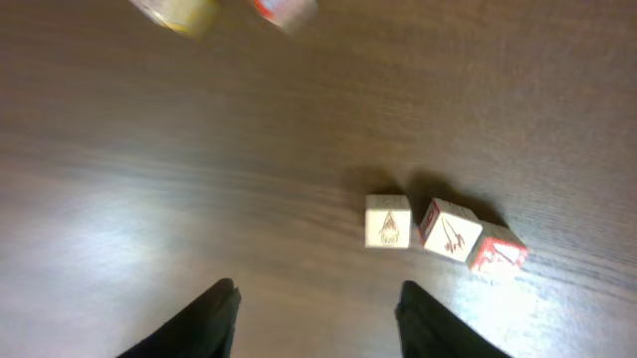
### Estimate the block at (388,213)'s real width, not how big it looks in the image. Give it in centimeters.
3.2 cm.

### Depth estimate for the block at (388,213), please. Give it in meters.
0.228 m.

